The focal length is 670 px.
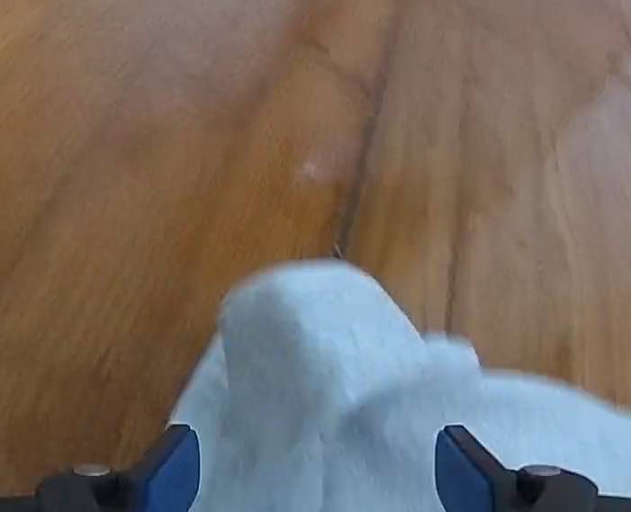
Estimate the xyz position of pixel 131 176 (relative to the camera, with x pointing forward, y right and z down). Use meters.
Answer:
(0.297, -0.083, -0.037)

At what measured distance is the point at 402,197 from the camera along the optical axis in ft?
1.223

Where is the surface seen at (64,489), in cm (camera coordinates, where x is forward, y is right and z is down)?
(9.3, -3.8, 3.5)

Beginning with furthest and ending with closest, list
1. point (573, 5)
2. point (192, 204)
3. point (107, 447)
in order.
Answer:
point (573, 5) > point (192, 204) > point (107, 447)

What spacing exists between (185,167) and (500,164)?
0.227 m

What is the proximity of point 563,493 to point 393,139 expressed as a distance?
327 millimetres

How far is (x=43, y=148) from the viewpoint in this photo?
283mm

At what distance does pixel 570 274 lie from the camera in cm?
41.1

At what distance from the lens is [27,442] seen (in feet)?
0.695

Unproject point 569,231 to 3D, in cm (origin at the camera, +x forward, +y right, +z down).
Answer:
(43.9, 17.3, -1.9)

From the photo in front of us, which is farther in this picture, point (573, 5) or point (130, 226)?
point (573, 5)

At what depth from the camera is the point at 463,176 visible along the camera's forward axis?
41.3 cm

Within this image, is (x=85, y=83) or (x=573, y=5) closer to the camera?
(x=85, y=83)

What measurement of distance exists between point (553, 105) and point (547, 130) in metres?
0.045

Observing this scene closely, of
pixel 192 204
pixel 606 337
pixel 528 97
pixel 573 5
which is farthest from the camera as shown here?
pixel 573 5

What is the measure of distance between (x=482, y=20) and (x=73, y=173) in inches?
16.46

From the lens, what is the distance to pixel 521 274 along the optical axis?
386 millimetres

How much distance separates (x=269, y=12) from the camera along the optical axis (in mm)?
420

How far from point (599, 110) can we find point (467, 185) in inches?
10.39

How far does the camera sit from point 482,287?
0.364 metres

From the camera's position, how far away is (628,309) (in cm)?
42.5

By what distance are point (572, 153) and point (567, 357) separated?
0.672ft

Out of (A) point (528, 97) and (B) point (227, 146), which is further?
(A) point (528, 97)
